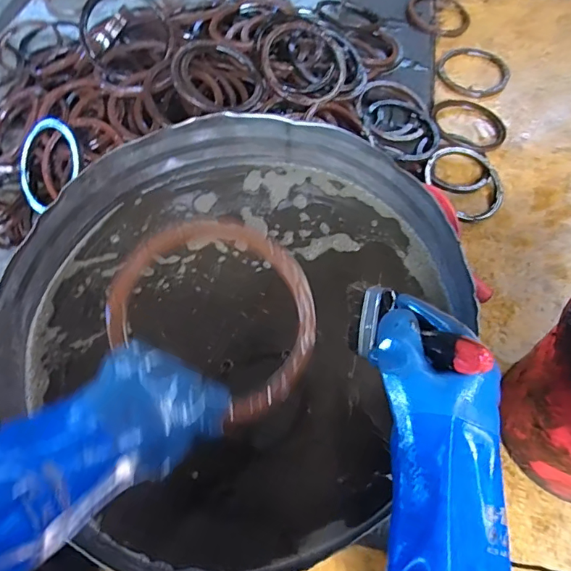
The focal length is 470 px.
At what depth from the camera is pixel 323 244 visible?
2.188 ft

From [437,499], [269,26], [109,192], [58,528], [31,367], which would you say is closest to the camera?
[437,499]

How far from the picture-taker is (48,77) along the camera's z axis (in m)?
1.196

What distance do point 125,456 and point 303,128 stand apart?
19.49 inches

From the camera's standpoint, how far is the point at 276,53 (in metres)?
1.125

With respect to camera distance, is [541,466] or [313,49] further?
[313,49]

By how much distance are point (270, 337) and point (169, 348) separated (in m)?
0.131

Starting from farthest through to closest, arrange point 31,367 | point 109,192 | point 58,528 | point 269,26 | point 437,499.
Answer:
1. point 269,26
2. point 109,192
3. point 31,367
4. point 58,528
5. point 437,499

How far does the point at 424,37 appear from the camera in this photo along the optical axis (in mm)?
1339

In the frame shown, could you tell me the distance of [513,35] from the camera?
1.377 meters

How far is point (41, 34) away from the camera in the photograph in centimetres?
133.6

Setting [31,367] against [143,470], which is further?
[31,367]

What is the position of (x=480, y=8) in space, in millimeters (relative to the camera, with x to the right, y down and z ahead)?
(597, -851, 1442)

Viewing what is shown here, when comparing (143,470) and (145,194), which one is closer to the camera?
(143,470)

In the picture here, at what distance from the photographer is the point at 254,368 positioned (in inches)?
22.94

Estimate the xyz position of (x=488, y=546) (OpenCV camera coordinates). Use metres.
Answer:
(0.126, 0.162, 0.292)

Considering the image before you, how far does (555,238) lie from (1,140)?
1285 millimetres

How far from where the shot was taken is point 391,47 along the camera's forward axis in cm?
128.7

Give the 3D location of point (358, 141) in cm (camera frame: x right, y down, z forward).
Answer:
(10.0, -19.8, 64.7)

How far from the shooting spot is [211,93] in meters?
1.015

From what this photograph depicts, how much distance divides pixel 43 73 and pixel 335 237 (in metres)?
0.980

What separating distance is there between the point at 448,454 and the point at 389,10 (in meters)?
1.685

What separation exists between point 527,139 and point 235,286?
914 millimetres
